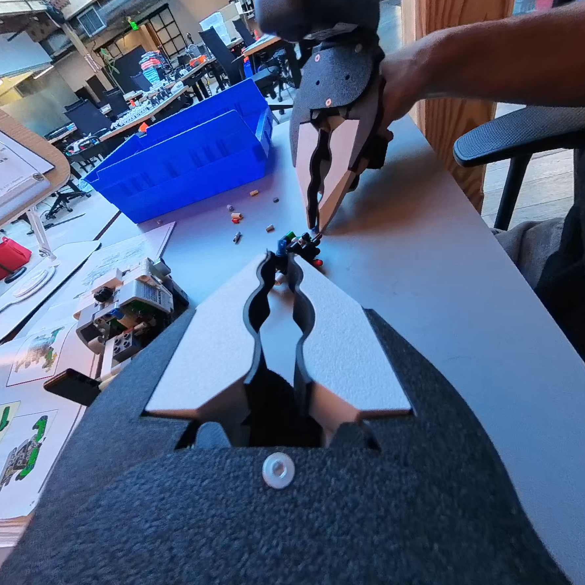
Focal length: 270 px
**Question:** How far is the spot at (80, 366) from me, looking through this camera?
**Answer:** About 250 mm.

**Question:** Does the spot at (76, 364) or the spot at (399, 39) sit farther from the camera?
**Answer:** The spot at (399, 39).

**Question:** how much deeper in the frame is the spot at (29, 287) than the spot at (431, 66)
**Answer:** About 186 mm.

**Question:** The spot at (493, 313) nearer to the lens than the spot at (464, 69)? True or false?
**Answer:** True.

